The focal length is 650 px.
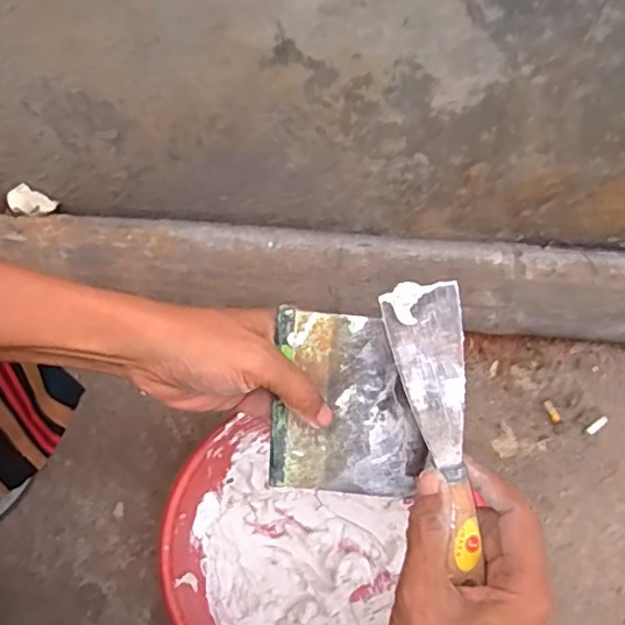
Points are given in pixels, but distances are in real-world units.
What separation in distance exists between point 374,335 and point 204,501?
30.5 cm

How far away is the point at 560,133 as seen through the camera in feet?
1.691

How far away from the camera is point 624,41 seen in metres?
0.441

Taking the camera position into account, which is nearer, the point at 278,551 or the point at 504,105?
the point at 504,105

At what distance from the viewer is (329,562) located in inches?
22.04

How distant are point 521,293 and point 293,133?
25.9cm

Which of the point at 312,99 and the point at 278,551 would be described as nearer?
the point at 312,99

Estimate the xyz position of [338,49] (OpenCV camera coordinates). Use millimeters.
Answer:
(17, -172, 462)

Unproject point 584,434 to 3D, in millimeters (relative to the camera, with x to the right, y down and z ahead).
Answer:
(270, 124, 637)

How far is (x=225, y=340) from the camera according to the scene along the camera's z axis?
0.312 meters

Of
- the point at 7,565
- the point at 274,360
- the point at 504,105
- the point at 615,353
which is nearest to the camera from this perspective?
the point at 274,360

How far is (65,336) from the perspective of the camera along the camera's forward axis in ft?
1.030

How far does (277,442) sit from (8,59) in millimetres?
347

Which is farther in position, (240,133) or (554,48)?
(240,133)

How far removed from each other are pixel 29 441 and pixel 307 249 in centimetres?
31.3

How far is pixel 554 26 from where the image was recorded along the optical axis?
435mm

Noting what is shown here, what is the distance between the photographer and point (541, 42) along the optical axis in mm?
446

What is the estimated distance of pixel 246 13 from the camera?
44.2 centimetres

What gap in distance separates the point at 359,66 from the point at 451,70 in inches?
2.47

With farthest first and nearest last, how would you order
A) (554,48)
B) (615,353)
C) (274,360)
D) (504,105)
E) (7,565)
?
1. (615,353)
2. (7,565)
3. (504,105)
4. (554,48)
5. (274,360)

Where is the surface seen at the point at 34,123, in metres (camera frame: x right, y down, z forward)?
(-0.226, -0.149, 0.550)

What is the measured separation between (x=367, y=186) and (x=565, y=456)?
0.325 m

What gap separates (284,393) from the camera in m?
0.320
